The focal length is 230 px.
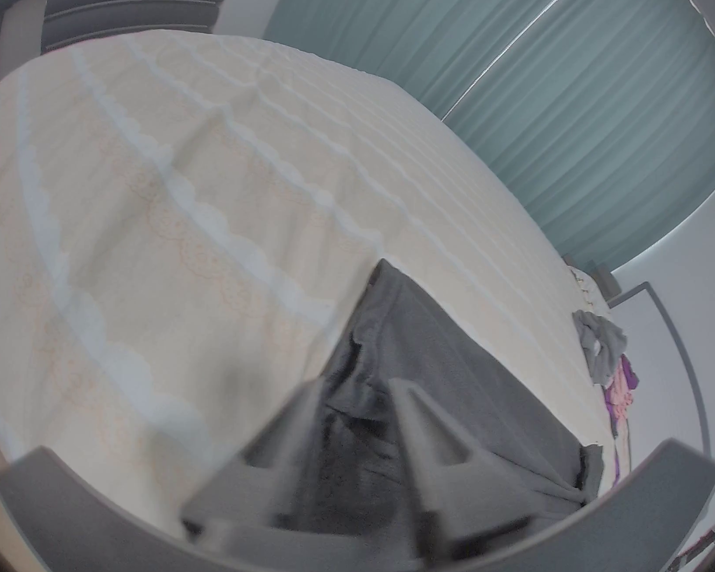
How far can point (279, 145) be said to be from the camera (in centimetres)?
16.6

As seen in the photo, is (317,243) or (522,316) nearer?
(317,243)

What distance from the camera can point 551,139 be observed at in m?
0.968

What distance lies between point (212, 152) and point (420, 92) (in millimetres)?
1647

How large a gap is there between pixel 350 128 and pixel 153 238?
26.9 cm

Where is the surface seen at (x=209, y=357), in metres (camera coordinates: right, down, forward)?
(-0.061, 0.030, 0.082)

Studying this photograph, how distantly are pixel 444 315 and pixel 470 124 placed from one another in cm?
158.9

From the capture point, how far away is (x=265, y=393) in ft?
0.290

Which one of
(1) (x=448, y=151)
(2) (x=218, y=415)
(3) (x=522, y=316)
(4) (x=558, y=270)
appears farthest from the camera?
(4) (x=558, y=270)

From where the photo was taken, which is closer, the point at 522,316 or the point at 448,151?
the point at 522,316

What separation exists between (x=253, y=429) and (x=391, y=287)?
0.108 meters

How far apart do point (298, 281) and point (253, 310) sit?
2.9cm

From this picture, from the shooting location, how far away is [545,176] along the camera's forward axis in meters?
1.123

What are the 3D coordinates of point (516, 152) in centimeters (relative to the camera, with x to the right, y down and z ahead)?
(102.4, -84.0, 112.7)

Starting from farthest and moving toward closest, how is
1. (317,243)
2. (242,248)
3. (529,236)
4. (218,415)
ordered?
1. (529,236)
2. (317,243)
3. (242,248)
4. (218,415)

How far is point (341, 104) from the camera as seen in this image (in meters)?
0.297

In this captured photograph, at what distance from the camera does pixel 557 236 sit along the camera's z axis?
4.298 ft

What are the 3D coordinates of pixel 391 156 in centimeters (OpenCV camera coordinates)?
(4.7, -17.8, 28.1)

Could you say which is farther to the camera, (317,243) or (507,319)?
(507,319)

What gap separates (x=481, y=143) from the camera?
3.913ft

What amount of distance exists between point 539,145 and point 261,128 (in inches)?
66.17

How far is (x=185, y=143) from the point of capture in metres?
0.113

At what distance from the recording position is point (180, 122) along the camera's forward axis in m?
0.118
